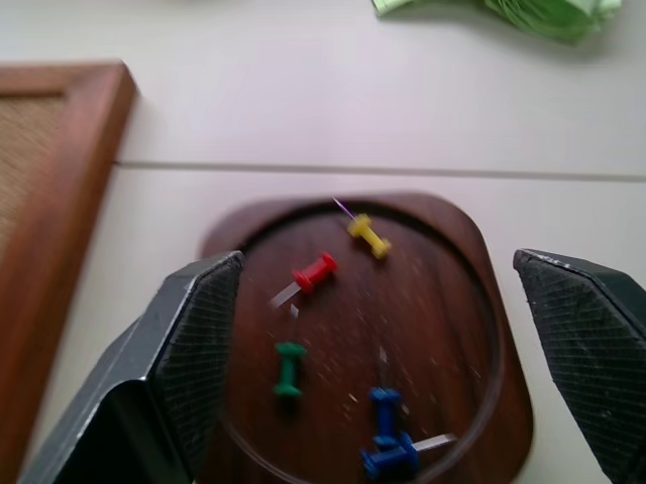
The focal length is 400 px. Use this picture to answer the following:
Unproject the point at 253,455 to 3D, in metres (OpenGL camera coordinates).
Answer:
(-0.021, -0.070, -0.129)

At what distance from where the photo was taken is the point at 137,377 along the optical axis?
0.180 ft

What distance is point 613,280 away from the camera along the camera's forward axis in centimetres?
7.2

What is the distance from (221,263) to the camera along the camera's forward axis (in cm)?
8.9

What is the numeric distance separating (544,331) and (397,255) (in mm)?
85

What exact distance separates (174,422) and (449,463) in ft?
0.333

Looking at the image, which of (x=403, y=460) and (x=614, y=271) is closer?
(x=614, y=271)

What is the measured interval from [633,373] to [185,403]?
0.073 metres

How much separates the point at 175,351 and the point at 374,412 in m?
0.096

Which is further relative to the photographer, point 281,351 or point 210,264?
point 281,351

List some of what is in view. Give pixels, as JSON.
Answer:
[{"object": "glossy reddish-brown tray", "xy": [481, 253]}]

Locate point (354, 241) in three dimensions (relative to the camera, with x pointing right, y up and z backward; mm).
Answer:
(16, 0, -171)

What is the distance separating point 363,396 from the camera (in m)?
0.141

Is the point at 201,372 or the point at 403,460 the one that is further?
the point at 403,460

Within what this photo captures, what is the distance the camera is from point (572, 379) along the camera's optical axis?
0.078 metres

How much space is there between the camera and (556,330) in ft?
0.272

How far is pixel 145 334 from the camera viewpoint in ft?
0.200

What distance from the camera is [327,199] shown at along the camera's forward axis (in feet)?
0.584
